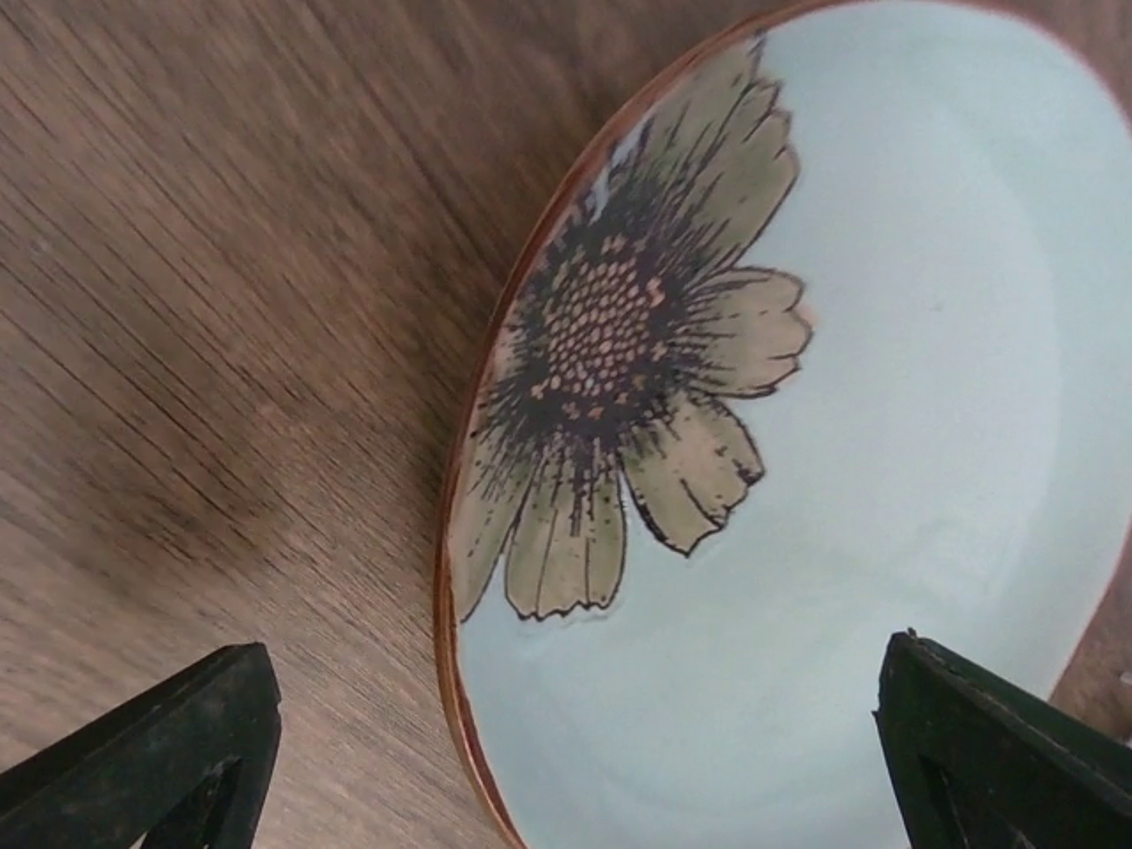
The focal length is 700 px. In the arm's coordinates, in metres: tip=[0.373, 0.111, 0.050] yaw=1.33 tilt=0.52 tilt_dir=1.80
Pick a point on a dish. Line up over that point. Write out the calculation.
Dish: pixel (800, 407)
Spot straight below the gripper: (513, 612)
Gap right in the picture ~ 0.069 m
Gap up in the picture ~ 0.027 m
Picture right, in the arm's axes = (cos(yaw), sin(yaw)) = (cos(1.33), sin(1.33)) = (0.238, 0.971)
Picture up, in the arm's axes = (-sin(yaw), cos(yaw)) = (-0.971, 0.238)
Move = gap right * picture right + gap up * picture up = 0.069 * (0.238, 0.971) + 0.027 * (-0.971, 0.238) = (-0.010, 0.073) m
Goal = tip + move = (0.373, 0.111) + (-0.010, 0.073) = (0.363, 0.184) m
Length of the move = sqrt((-0.010)**2 + 0.073**2) = 0.074 m
Already lined up (within 0.02 m)? 0.074 >= 0.02, so no
